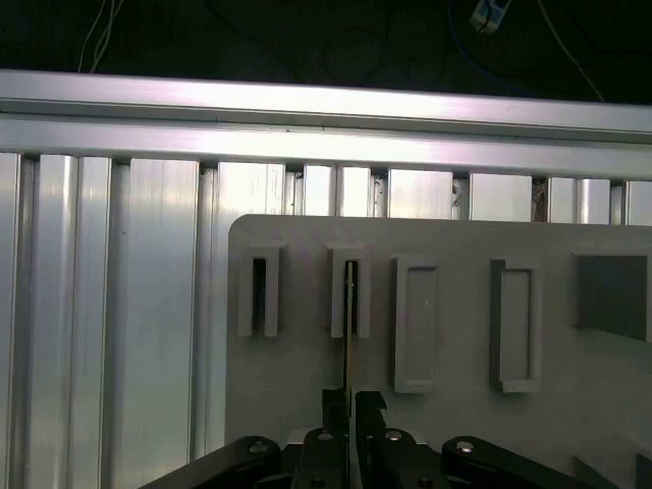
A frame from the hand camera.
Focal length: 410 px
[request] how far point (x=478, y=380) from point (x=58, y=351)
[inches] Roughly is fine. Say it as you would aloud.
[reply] eight inches
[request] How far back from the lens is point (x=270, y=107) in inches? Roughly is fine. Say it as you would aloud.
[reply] seven inches
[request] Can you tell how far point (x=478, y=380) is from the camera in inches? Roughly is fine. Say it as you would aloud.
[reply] seven inches
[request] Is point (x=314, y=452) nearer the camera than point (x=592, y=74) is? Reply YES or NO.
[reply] YES
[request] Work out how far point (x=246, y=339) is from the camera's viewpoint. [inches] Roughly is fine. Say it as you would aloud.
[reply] seven inches
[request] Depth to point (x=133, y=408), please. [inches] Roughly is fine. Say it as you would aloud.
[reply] seven inches
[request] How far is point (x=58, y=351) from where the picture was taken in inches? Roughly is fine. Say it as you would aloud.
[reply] seven inches
